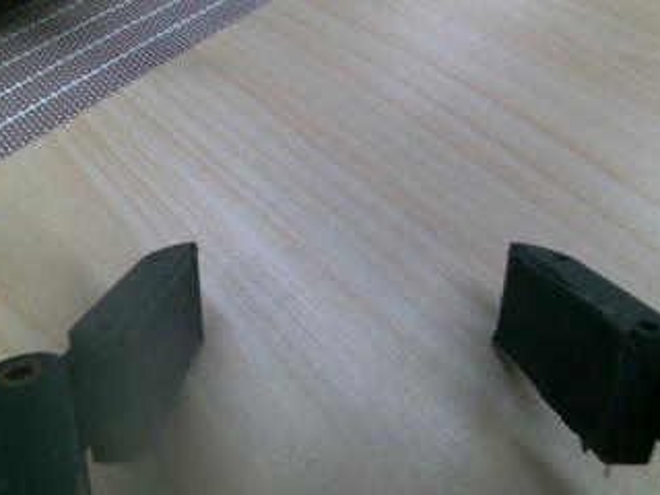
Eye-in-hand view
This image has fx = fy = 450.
Q1. I want to know how far pixel (417, 328) is from the camera.
A1. 4.2 in.

Q2. Is pixel (93, 40) farther from the camera than pixel (145, 384), or is it the other way around?
A2. Pixel (93, 40).

Q3. What's the length of the vector from pixel (500, 469) to pixel (93, 40)?
A3. 7.1 in.

Q4. Tell me how far it is between pixel (417, 328) and pixel (310, 448).
A4. 1.4 in.

Q5. Could you estimate how far pixel (609, 199) is from the camera?
A5. 5.0 in.

Q6. How far off is pixel (584, 81) from whoever took this picture?
A6. 5.9 in.

Q7. Compute the depth of pixel (500, 469) in camera coordinates.
A7. 3.7 in.

